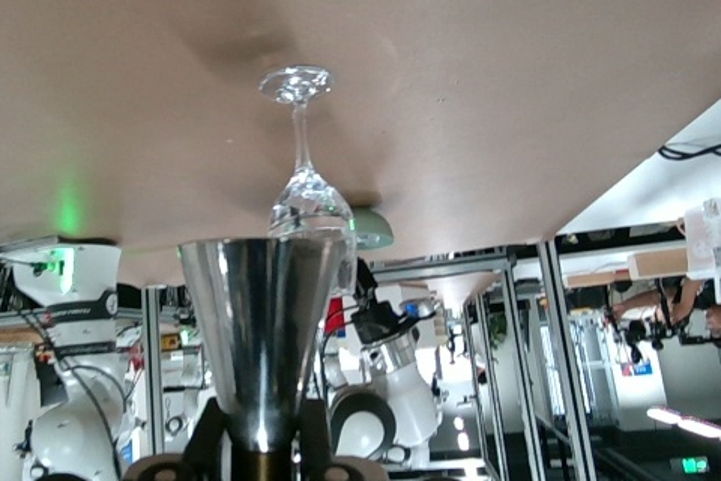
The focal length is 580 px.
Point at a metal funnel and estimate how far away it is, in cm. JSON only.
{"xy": [260, 290], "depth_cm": 12.6}
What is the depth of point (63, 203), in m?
0.835
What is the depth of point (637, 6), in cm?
45.3
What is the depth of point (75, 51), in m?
0.443
